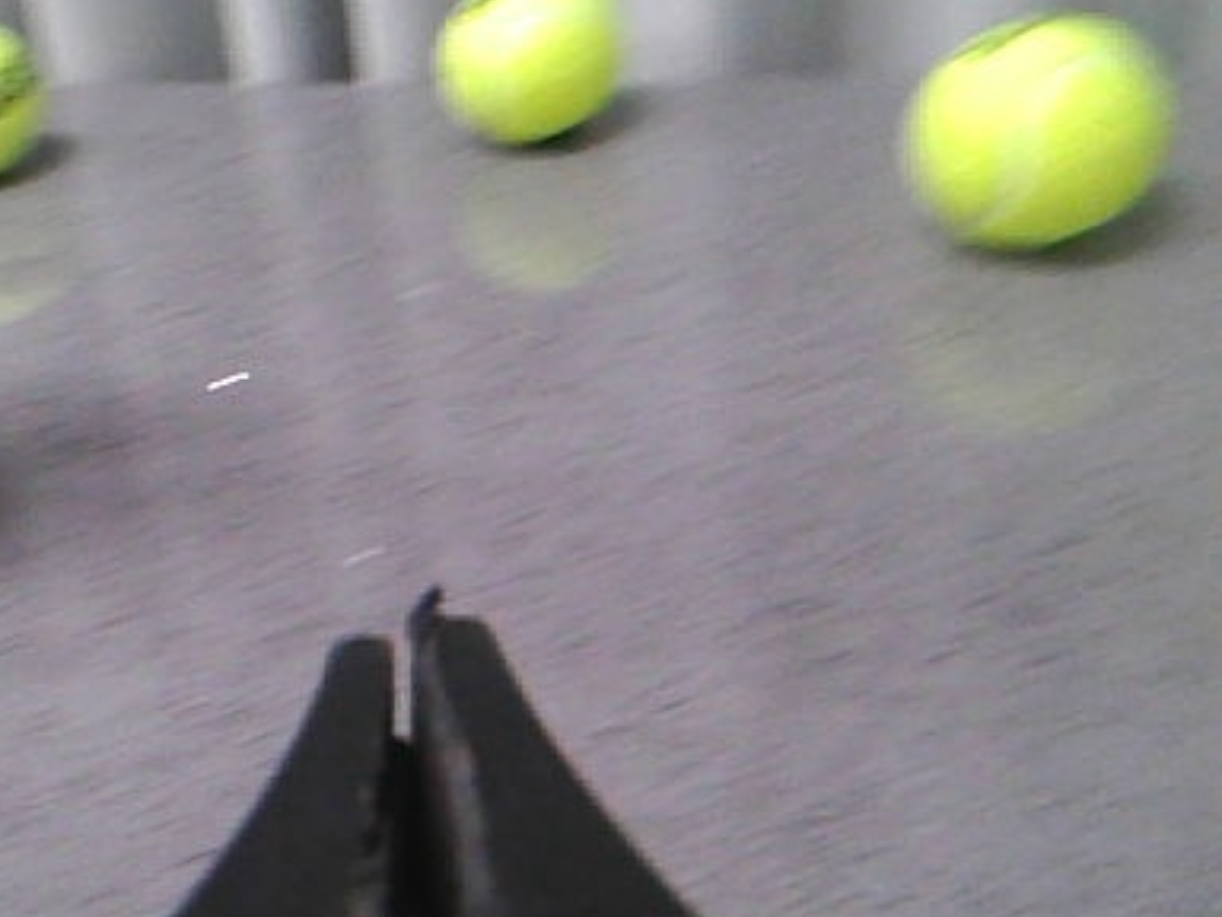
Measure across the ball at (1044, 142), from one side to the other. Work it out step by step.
Real size ≈ 6.4 cm
Opposite edges: (995, 31), (1084, 232)
Size in the image = √((1084 - 995)² + (232 - 31)²) = 220 px
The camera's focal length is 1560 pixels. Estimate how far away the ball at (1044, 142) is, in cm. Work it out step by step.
Depth = focal length × real size / size in the image = 1560 × 6.4 / 220 = 45.4 cm
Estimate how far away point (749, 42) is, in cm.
66.8
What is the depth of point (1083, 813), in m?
0.29
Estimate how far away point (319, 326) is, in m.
0.50
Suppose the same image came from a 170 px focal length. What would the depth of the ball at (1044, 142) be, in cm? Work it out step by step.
Depth = focal length × real size / size in the image = 170 × 6.4 / 220 = 4.9 cm
